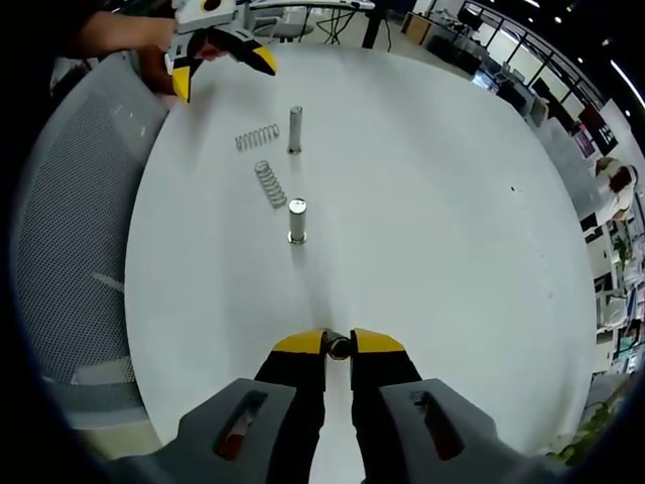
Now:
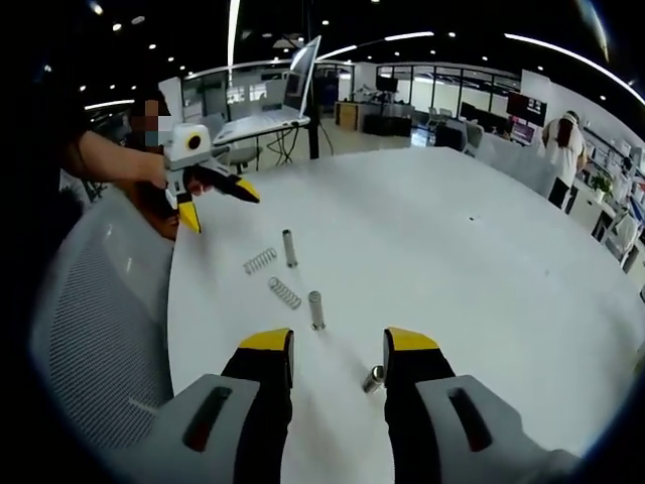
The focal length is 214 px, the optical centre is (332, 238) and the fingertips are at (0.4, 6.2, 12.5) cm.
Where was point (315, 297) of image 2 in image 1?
[300, 208]
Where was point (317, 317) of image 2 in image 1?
[298, 229]
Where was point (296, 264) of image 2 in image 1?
[299, 151]
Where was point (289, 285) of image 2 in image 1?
[279, 177]
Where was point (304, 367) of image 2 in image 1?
[268, 284]
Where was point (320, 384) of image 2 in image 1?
[282, 312]
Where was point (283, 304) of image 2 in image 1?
[265, 197]
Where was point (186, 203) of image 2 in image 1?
[182, 68]
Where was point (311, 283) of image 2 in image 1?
[308, 180]
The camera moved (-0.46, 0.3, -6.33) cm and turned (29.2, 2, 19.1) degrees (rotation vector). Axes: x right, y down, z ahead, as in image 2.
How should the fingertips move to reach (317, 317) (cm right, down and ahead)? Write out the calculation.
Match in image 1: (298, 229)
Lens distortion: too large to triangulate
Estimated depth ≈ 21.2 cm
Right of the camera ≈ -1.5 cm
Down from the camera ≈ 8.2 cm
Offset = (right, down, depth) - fingertips = (-1.5, 8.2, 21.2) - (0.4, 6.2, 12.5) = (-1.9, 2.0, 8.7) cm
Between the fingers? no
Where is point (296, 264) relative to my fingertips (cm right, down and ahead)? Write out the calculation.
Match in image 1: (299, 151)
Lens distortion: too large to triangulate
Estimated depth ≈ 30.5 cm
Right of the camera = (x - centre x) × depth / focal length = (296 - 332) × 30.5 / 214 = -5.1 cm
Down from the camera = (y - centre y) × depth / focal length = (264 - 238) × 30.5 / 214 = 3.7 cm
Offset = (right, down, depth) - fingertips = (-5.1, 3.7, 30.5) - (0.4, 6.2, 12.5) = (-5.5, -2.5, 18.0) cm
Between the fingers? no
